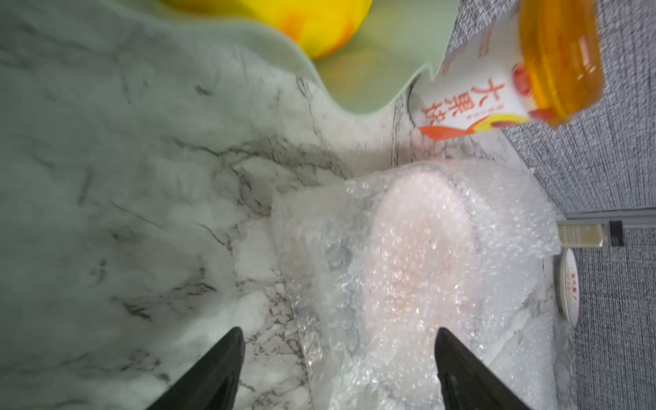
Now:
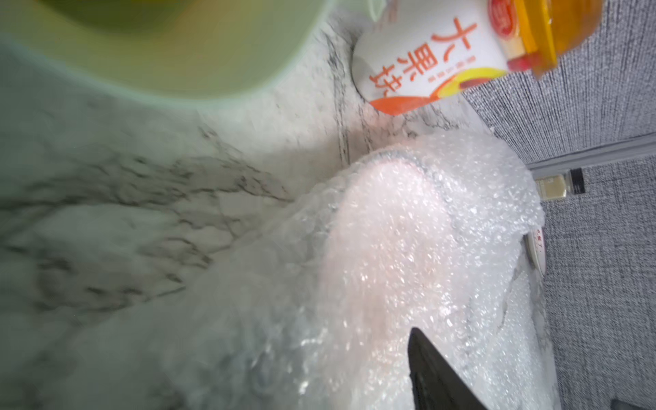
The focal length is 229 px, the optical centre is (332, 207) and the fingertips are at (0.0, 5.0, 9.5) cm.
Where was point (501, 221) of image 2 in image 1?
[518, 242]
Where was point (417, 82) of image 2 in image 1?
[457, 118]
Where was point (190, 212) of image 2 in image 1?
[302, 174]
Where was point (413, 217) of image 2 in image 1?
[440, 218]
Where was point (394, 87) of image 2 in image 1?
[439, 119]
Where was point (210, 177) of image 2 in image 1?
[314, 157]
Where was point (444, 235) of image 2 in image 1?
[465, 241]
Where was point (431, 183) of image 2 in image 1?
[459, 196]
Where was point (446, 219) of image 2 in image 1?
[468, 228]
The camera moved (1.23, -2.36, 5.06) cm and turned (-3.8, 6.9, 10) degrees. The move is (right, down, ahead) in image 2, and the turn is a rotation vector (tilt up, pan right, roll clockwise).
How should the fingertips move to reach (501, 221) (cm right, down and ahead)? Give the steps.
Match in image 1: (518, 242)
Lens distortion: small
Corrected for the turn = (518, 242) rotated by (3.8, -6.9, -10) degrees = (477, 197)
Shift in x = 477 - 501 = -24 px
Pixels from centre = 477 - 332 = 145 px
Depth = (focal length * move right - pixels from centre * move ahead) / shift = (229 * 1.23 - 145 * 5.06) / (-24) = (281.67 - 733.7) / (-24) = -452.03 / (-24) = 18.8 cm
Right of the camera = (x - centre x) * depth / focal length = (501 - 332) * 18.8 / 229 = 13.9 cm
Down from the camera = (y - centre y) * depth / focal length = (221 - 207) * 18.8 / 229 = 1.1 cm
Offset = (right, down, depth) - fingertips = (13.9, 1.1, 18.8) - (0.0, 5.0, 9.5) = (13.9, -3.9, 9.3) cm
Is that point where the fingertips would close? no
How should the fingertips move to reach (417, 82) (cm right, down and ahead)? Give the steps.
Match in image 1: (457, 118)
Lens distortion: small
Corrected for the turn = (457, 118) rotated by (3.8, -6.9, -10) degrees = (409, 87)
Shift in x = 409 - 417 = -8 px, too small to triangulate
Estimated depth ≈ 14.4 cm
Right of the camera ≈ 5.3 cm
Down from the camera ≈ -7.3 cm
Offset = (right, down, depth) - fingertips = (5.3, -7.3, 14.4) - (0.0, 5.0, 9.5) = (5.3, -12.3, 4.9) cm
Is that point where the fingertips would close? no
